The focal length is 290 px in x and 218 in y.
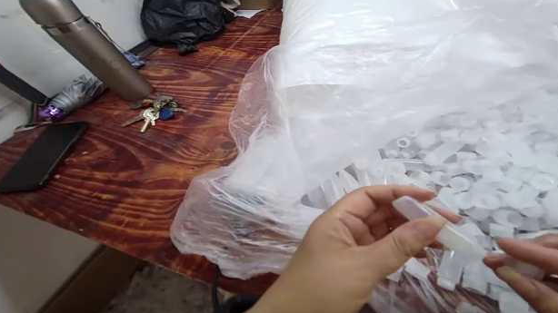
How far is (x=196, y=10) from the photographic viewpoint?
64.6 centimetres

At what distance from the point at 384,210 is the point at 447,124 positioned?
0.205m

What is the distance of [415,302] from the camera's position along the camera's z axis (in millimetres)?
274

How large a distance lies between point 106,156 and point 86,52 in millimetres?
225

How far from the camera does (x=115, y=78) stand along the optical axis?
52.3cm

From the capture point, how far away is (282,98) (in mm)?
319

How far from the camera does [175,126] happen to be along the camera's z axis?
499 millimetres

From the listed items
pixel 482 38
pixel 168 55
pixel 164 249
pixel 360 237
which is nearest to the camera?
pixel 360 237

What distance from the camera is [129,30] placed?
0.665 metres

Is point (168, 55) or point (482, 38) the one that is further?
point (168, 55)

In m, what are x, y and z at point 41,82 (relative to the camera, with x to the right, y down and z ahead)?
(-0.461, -0.193, 0.574)

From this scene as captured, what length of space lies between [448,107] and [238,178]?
24.1cm

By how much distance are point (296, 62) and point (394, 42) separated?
0.407 feet

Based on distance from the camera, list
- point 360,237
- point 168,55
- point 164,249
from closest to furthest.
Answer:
point 360,237, point 164,249, point 168,55

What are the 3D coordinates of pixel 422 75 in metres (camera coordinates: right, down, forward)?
(0.140, -0.104, 0.256)

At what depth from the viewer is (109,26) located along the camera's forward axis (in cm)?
62.9

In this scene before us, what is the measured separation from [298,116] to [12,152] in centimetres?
53.0

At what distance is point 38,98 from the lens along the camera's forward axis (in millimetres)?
579

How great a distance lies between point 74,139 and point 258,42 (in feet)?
1.498

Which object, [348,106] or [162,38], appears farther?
[162,38]

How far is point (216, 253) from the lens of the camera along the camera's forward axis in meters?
0.313

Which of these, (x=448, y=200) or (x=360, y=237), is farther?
(x=448, y=200)

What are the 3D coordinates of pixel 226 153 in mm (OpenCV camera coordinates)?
(-76, -7, 437)
